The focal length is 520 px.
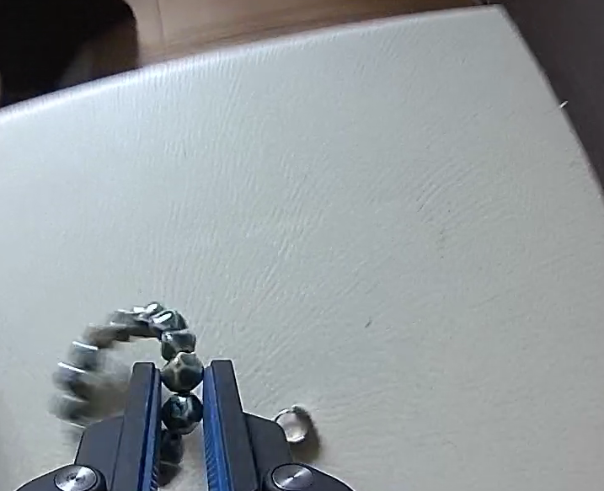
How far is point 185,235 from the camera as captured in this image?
0.590ft

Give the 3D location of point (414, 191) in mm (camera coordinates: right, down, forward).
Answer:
(41, -19, 182)

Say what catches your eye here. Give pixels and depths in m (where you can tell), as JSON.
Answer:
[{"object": "dark beaded bracelet", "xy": [144, 333]}, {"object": "table", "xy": [255, 173], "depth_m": 0.188}, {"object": "small clear stone", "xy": [293, 424]}]

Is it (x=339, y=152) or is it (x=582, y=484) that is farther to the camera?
(x=339, y=152)

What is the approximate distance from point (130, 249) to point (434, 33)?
156 millimetres

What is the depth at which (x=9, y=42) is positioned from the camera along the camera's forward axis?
624mm

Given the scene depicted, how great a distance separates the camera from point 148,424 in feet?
0.304

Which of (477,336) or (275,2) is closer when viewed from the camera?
(477,336)

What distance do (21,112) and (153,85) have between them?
65 millimetres

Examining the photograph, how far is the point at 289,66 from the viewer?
0.206 meters

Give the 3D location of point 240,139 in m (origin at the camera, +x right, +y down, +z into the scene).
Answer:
(-0.023, -0.040, 0.194)

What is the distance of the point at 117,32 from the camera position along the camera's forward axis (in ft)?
2.658

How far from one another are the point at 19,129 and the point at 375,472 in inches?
7.82

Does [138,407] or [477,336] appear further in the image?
[477,336]

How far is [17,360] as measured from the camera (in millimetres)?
163

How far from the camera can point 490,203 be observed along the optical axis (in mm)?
179

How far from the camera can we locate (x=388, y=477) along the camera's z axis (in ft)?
0.483

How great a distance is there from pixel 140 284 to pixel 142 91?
86mm
